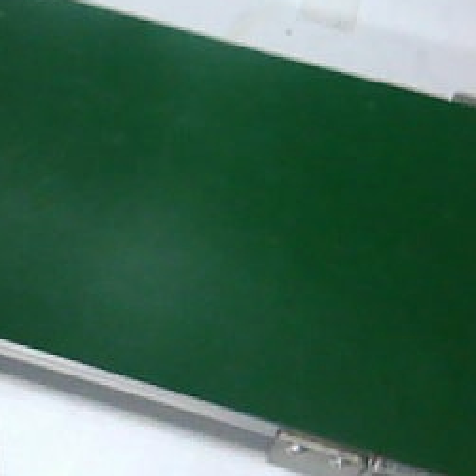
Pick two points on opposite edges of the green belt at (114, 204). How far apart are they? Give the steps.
True size ≈ 14.1 cm
Endpoints: (74, 359), (160, 27)
Apparent size = √((160 − 74)² + (359 − 27)²) = 343 px
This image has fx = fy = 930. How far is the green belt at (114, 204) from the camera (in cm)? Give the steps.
Depth = focal length × true size / apparent size = 930 × 14.1 / 343 = 38.2 cm
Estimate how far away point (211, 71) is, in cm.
38.6
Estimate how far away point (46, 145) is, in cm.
36.9
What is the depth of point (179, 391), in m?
0.330
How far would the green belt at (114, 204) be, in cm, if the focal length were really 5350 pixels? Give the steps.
Depth = focal length × true size / apparent size = 5350 × 14.1 / 343 = 219.9 cm
